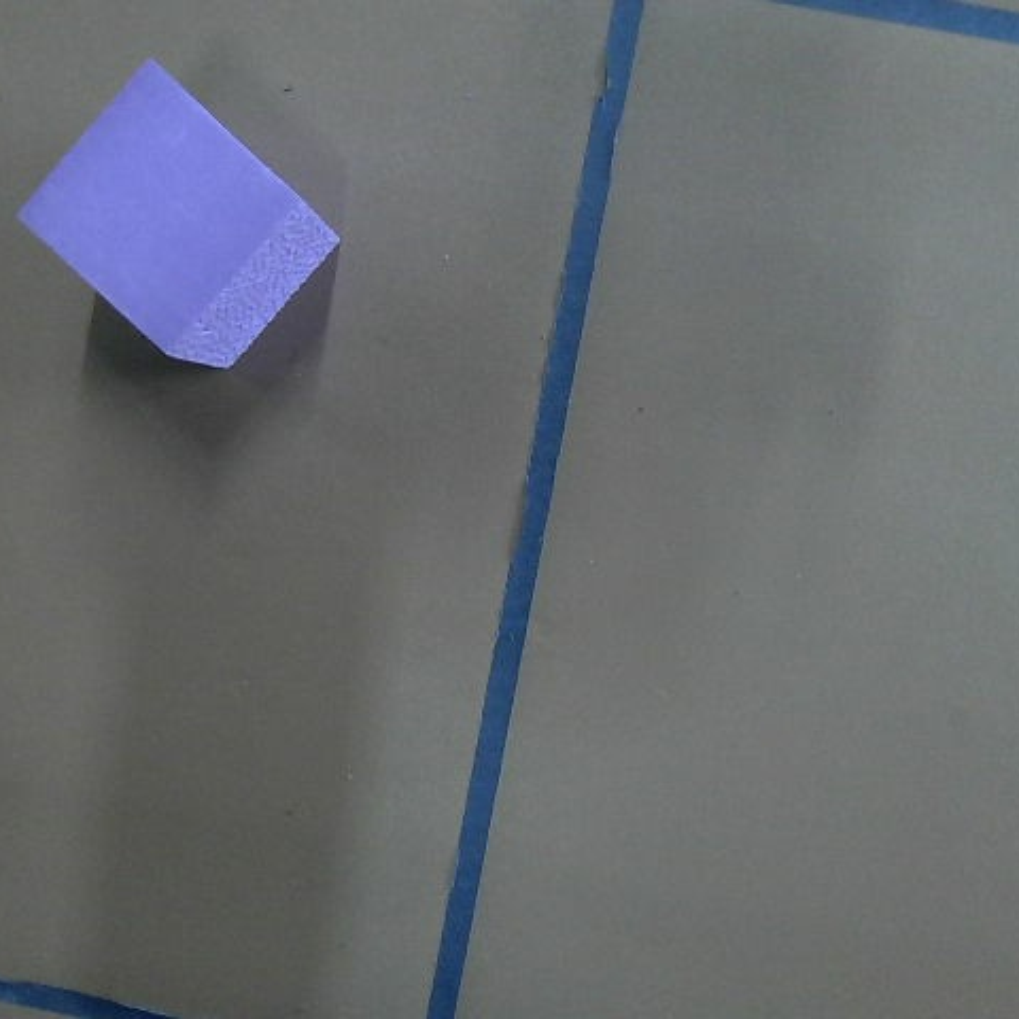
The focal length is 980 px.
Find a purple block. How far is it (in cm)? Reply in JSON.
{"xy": [175, 202], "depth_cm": 27.9}
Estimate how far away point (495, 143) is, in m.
0.334
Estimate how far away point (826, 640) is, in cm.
34.1
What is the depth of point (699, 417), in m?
0.338
